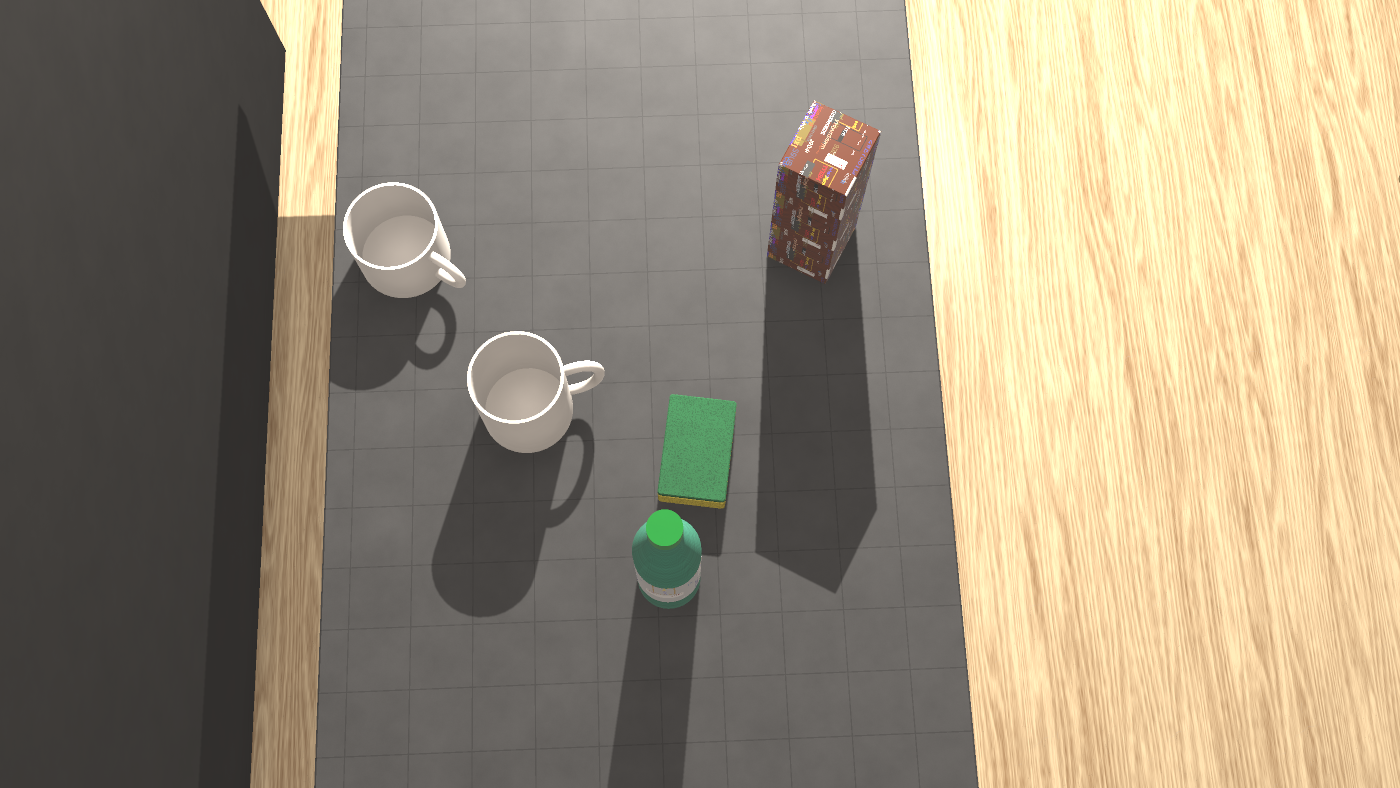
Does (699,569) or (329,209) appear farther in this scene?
(329,209)

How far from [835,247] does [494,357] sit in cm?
34.2

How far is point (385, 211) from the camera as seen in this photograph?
4.811ft

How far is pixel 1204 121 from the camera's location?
2.25m

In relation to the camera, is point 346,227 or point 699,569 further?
point 346,227

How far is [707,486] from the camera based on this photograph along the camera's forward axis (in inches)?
54.11

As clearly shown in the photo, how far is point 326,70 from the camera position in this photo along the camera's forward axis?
226.6 centimetres

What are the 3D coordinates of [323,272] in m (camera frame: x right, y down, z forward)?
(-0.562, -0.182, 2.167)

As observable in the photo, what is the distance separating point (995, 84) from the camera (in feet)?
7.43

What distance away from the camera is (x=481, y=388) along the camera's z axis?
1.39 m

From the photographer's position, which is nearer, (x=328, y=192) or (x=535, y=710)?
(x=535, y=710)

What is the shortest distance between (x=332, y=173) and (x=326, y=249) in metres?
0.12

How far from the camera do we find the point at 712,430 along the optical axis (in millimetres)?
1391

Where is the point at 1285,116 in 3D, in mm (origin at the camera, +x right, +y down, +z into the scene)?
(908, -431, 2251)

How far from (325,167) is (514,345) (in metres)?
0.98

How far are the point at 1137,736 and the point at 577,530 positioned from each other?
3.210 feet

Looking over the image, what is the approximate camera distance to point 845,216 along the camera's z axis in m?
1.34
